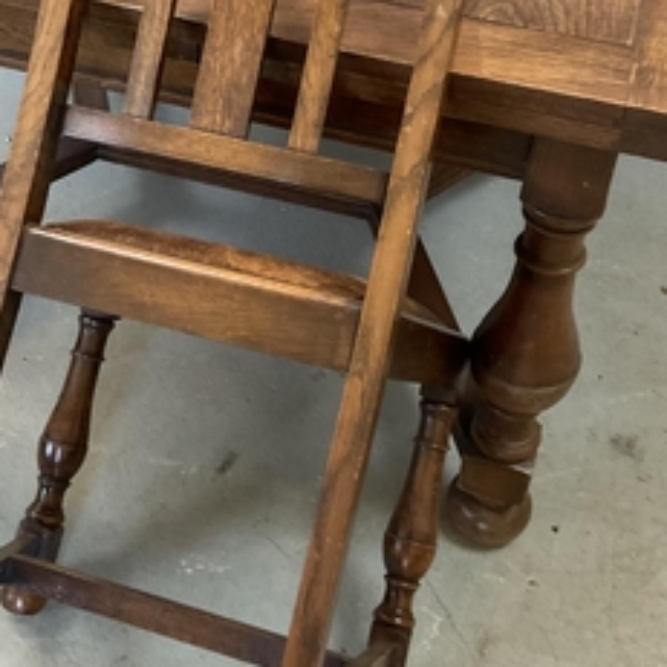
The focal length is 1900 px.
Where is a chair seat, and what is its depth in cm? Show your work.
Position in the image: (226, 295)
Edges: (24, 249), (463, 353)
Span in pixels = sqrt((463 - 24)**2 + (353 - 249)**2) = 451 px
Actual span ~ 40.8 cm
Depth = focal length * actual span / span in pixels = 1900 * 40.8 / 451 = 171.9 cm
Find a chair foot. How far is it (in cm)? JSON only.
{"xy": [408, 555], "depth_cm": 204.6}
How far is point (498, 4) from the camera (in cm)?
183.9
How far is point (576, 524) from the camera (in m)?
2.304
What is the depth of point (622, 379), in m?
2.490
